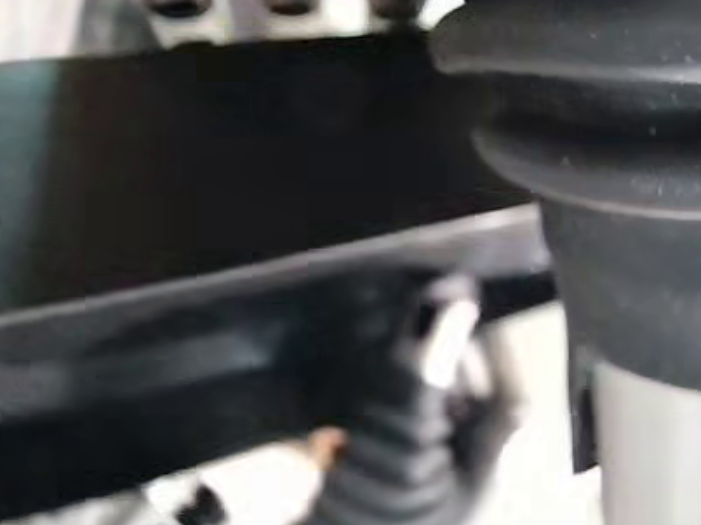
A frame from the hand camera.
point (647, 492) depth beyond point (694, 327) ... 2.1 centimetres
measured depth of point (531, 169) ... 7.1 centimetres
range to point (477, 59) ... 6.5 centimetres
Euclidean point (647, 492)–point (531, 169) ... 6.1 centimetres
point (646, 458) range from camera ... 8.9 centimetres
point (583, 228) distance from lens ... 7.3 centimetres
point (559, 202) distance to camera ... 7.4 centimetres
